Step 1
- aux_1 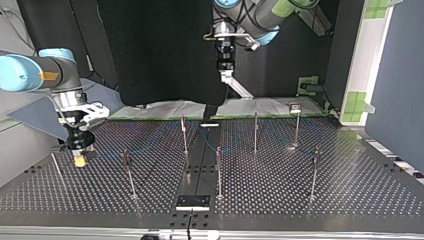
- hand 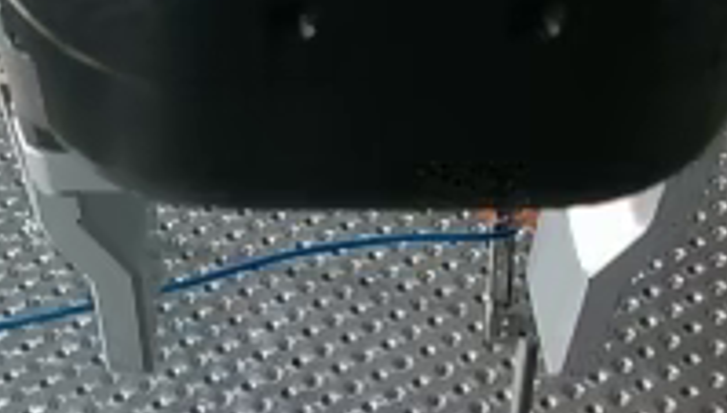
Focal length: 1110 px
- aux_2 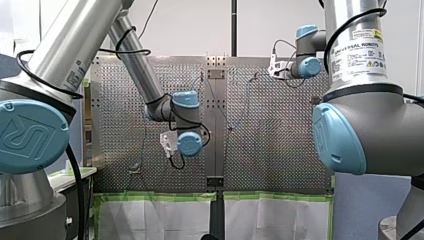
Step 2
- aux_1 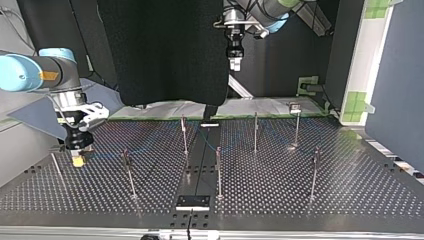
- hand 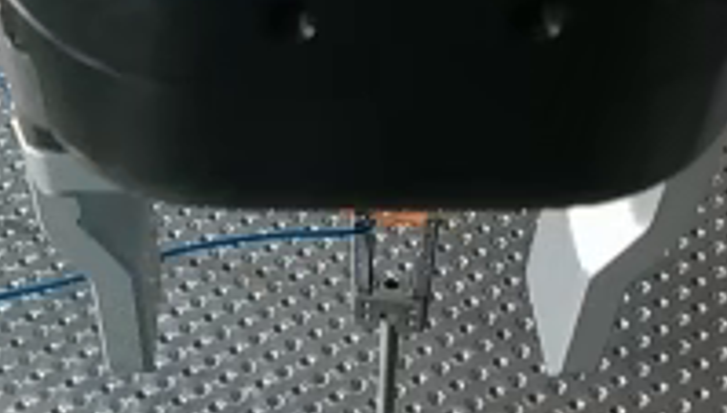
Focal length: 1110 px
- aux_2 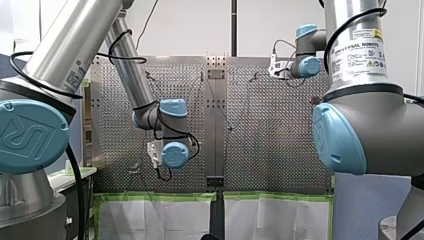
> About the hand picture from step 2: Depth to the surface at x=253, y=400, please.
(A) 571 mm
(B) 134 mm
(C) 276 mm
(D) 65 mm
A
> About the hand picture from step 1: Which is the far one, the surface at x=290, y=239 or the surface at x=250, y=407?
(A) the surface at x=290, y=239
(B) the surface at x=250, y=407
A
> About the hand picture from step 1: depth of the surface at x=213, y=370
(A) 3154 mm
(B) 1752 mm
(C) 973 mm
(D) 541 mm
D
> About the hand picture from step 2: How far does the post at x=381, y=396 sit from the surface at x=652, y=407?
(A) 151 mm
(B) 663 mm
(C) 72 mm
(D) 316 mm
A
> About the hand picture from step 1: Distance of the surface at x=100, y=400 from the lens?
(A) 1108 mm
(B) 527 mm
B
